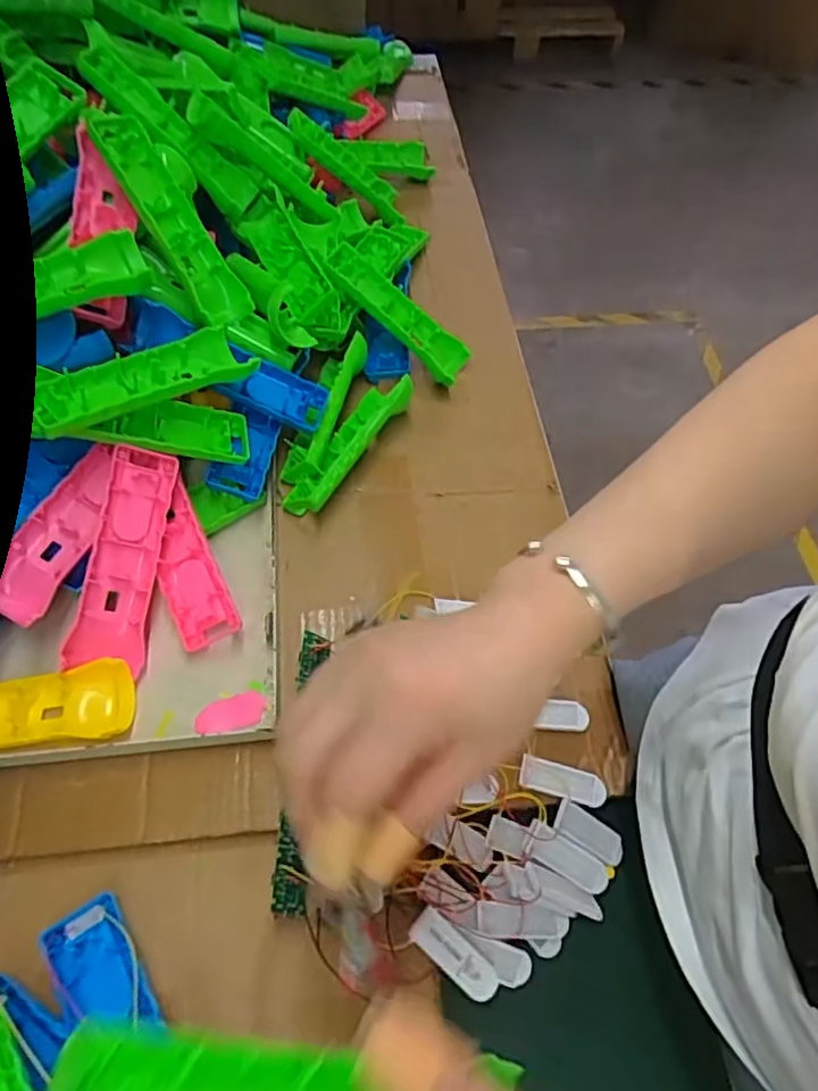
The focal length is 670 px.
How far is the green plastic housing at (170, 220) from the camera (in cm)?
48.6
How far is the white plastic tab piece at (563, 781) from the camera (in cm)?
45.1
